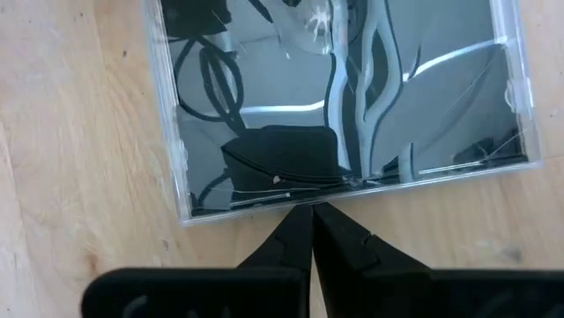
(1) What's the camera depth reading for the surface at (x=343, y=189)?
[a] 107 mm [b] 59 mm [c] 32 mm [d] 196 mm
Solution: a
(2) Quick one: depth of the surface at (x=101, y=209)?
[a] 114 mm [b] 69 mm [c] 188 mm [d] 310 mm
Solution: a
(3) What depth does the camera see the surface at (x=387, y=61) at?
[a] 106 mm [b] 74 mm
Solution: a
